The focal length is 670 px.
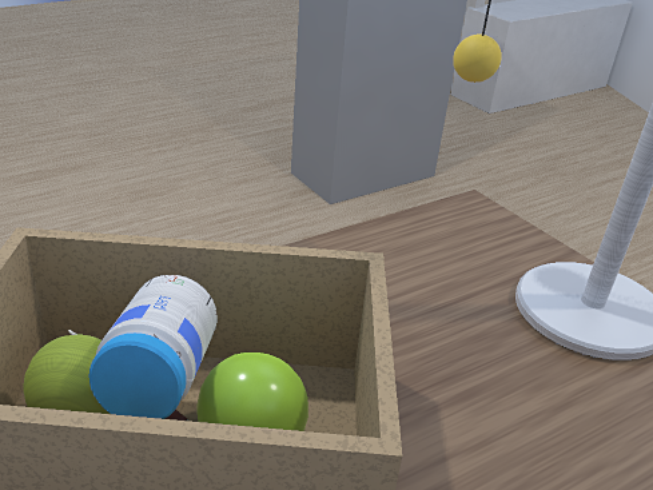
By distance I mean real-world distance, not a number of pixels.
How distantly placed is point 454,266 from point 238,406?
36.5cm

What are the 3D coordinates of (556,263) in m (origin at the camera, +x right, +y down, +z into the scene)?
(0.243, 0.020, 0.739)

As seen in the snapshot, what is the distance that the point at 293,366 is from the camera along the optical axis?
0.589m

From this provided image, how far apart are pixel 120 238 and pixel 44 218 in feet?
5.968

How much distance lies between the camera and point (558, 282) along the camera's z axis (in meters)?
0.710

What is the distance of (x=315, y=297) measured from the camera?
550 mm

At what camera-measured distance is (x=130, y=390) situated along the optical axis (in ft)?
1.380

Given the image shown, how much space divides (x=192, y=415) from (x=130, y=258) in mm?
137

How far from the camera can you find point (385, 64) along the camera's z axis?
2198 mm

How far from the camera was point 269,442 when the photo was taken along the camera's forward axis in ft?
1.216

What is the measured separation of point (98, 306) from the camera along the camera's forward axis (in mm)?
560

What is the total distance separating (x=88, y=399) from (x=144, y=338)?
7.5 centimetres

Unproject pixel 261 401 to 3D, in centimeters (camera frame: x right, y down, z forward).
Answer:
(-4.5, 10.7, 45.3)

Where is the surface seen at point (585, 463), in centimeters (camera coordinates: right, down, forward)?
(19.8, 16.9, 53.2)

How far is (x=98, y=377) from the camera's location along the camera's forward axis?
0.418 metres

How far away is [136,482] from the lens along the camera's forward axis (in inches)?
15.44
